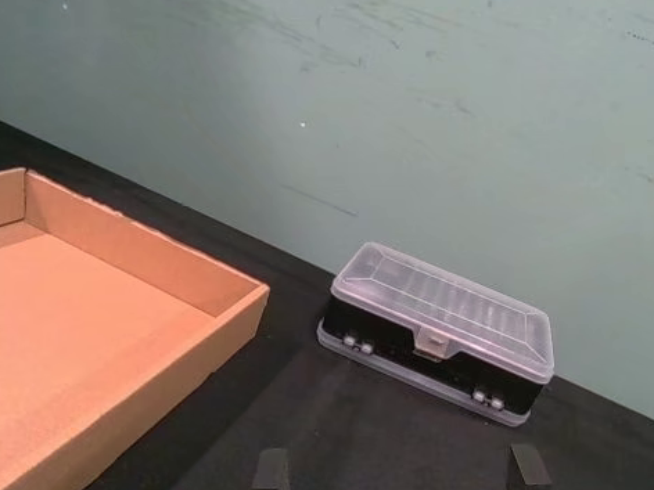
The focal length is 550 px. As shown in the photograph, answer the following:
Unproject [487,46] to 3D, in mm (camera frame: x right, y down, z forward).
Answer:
(181, -225, 617)

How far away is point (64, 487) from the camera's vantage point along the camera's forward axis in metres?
0.215

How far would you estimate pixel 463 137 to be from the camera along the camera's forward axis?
65.7cm

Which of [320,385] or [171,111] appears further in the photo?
[171,111]

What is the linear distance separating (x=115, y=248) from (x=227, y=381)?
0.435 ft

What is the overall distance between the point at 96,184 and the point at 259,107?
314mm

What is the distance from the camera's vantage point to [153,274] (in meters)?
0.377

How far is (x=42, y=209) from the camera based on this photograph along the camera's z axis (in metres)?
0.396

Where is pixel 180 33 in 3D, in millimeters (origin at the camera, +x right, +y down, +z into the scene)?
(-197, -286, 765)

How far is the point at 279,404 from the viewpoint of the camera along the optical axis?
0.313 metres

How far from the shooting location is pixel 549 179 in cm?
63.1

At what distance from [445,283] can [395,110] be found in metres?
0.339

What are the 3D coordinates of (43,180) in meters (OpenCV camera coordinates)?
(-0.194, -0.044, 0.388)

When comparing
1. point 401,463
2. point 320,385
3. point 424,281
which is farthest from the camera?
point 424,281

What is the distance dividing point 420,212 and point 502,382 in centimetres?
39.0

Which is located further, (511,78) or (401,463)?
(511,78)

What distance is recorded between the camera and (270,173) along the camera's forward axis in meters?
0.777

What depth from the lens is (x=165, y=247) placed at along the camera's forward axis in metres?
0.368

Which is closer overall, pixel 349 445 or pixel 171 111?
pixel 349 445

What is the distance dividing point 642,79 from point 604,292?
9.70 inches

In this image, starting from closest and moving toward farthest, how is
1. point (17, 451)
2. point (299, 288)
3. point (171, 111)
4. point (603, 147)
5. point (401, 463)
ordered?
point (17, 451), point (401, 463), point (299, 288), point (603, 147), point (171, 111)

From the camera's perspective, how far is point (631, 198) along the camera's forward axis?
60.2cm

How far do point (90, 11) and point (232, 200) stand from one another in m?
0.332
